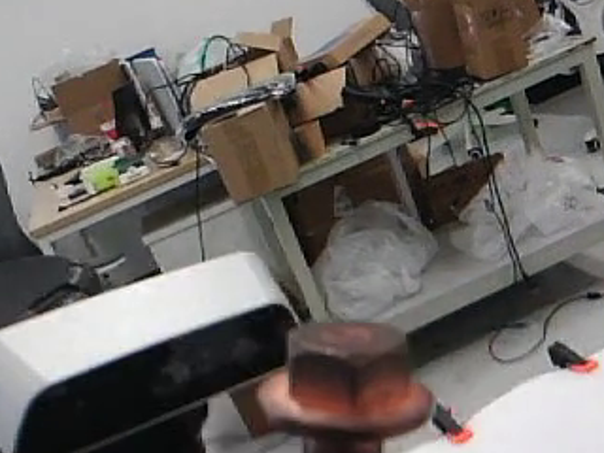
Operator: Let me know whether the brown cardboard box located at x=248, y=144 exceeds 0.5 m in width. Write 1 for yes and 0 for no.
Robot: 0
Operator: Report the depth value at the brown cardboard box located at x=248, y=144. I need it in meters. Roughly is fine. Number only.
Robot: 2.2
